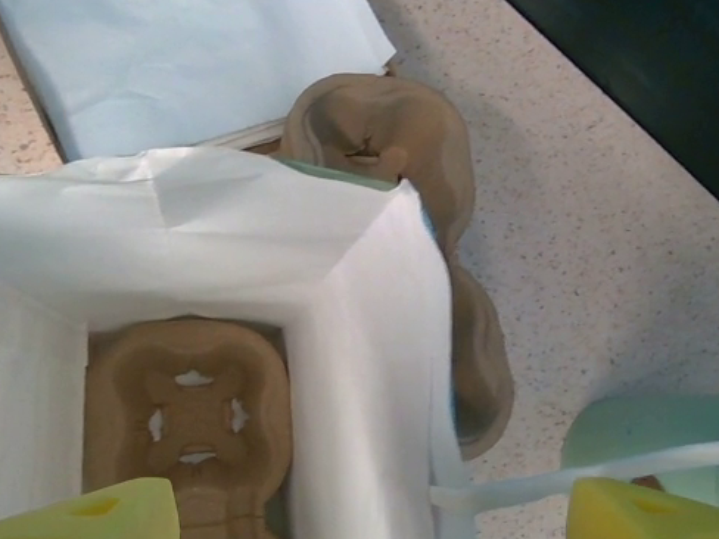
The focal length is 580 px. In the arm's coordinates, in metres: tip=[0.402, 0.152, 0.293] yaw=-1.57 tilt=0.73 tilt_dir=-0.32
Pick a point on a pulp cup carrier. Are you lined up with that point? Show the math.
Pulp cup carrier: at (192, 426)
Spot straight below the gripper: (252, 447)
Offset right in the picture: about -0.034 m
Offset up in the picture: about 0.012 m
Picture right, in the arm's axes = (cos(yaw), sin(yaw)) = (cos(-1.57), sin(-1.57)) = (0.001, -1.000)
Picture up, in the arm's axes = (-sin(yaw), cos(yaw)) = (1.000, 0.001)
Move = offset right * picture right + offset up * picture up = -0.034 * (0.001, -1.000) + 0.012 * (1.000, 0.001) = (0.012, 0.034) m
Target = tip + move = (0.402, 0.152) + (0.012, 0.034) = (0.414, 0.186) m
Length of the move = sqrt(0.012^2 + 0.034^2) = 0.036 m
Lined up (within 0.02 m)? 0.036 >= 0.02, so no
